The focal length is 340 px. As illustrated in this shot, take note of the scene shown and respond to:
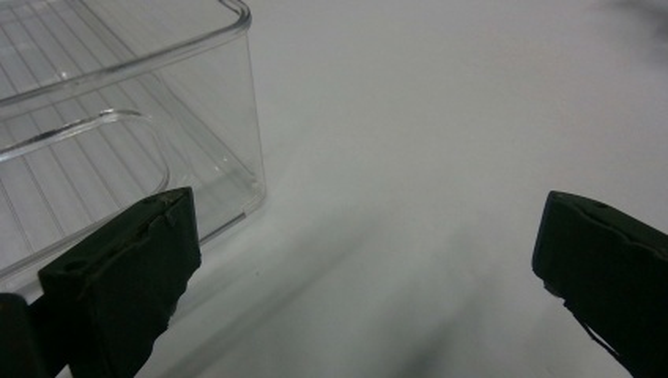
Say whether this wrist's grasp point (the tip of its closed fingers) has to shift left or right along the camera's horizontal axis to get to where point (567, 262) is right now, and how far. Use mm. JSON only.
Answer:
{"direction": "right", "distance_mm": 44}

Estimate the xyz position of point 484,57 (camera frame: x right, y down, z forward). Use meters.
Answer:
(0.103, -0.090, 0.233)

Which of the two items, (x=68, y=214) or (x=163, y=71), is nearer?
(x=68, y=214)

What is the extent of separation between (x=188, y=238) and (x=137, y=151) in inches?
3.85

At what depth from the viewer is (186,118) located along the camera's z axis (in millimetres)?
173

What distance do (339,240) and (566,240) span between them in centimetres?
8.0

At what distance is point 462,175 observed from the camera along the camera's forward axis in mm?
165

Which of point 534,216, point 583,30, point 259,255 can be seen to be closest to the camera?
point 259,255

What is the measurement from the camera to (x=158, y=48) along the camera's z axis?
0.208 meters

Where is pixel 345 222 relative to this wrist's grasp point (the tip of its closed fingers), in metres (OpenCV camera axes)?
(-0.005, 0.007, 0.030)

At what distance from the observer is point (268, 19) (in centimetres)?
24.0

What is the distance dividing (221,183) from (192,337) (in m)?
0.064

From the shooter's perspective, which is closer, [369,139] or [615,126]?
[369,139]

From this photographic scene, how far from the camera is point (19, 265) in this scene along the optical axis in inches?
4.80

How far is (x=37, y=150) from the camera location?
0.505 feet

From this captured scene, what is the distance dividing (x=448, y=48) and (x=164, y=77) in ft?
0.603

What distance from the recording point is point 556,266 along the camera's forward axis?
81 millimetres

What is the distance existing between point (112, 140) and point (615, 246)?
0.620 feet

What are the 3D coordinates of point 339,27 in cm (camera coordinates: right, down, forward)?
(0.4, -11.5, 24.1)

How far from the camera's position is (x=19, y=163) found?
149mm

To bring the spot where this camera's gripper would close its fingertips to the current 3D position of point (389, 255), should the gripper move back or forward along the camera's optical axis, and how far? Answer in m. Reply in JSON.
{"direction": "forward", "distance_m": 0.022}

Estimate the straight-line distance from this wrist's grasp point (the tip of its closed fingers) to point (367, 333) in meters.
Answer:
0.042

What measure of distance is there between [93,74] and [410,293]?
20.3 centimetres

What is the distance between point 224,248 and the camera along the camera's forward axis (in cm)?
13.2

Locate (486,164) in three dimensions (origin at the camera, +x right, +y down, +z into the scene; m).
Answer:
(0.076, -0.012, 0.170)

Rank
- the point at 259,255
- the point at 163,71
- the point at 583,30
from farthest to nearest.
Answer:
the point at 583,30 → the point at 163,71 → the point at 259,255

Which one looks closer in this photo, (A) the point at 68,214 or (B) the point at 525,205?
(A) the point at 68,214
